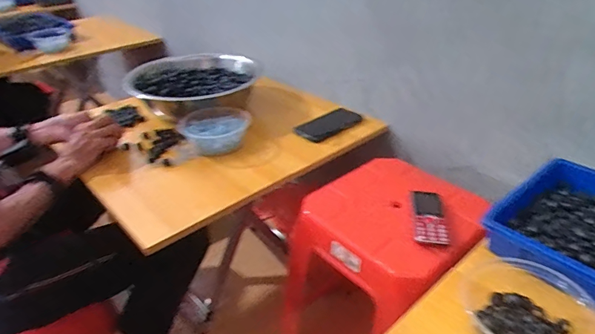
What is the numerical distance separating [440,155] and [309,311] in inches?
21.88

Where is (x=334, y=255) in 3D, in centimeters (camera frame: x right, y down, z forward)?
(6.4, 15.5, 73.2)

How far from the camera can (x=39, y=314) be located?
774 millimetres

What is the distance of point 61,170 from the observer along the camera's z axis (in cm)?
85.8

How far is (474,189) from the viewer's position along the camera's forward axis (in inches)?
33.51

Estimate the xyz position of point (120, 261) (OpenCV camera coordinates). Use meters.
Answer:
(-0.346, 0.185, 0.821)

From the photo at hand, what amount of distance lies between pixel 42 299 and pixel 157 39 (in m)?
1.23

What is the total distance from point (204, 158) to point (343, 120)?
35.5 cm

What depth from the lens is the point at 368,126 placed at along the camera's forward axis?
0.96 meters

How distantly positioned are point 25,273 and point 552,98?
3.148 feet

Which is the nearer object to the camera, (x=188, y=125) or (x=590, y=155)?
(x=590, y=155)

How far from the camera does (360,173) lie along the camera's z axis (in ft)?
2.79

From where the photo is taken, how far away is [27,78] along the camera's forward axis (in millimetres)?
1866

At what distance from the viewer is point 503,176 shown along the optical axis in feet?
2.63

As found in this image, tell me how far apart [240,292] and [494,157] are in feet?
2.63

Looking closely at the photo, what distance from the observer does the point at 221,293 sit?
1202 millimetres

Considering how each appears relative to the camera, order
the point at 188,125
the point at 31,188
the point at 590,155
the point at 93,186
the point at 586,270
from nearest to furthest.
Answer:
1. the point at 586,270
2. the point at 590,155
3. the point at 31,188
4. the point at 93,186
5. the point at 188,125

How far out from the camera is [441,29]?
810mm

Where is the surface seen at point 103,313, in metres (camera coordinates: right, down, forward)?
(-0.394, 0.297, 0.852)

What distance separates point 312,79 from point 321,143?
243mm

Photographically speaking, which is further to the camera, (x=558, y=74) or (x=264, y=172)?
(x=264, y=172)

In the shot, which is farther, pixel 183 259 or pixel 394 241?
pixel 183 259

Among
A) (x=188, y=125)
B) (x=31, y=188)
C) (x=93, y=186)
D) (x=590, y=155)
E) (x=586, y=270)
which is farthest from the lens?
(x=188, y=125)
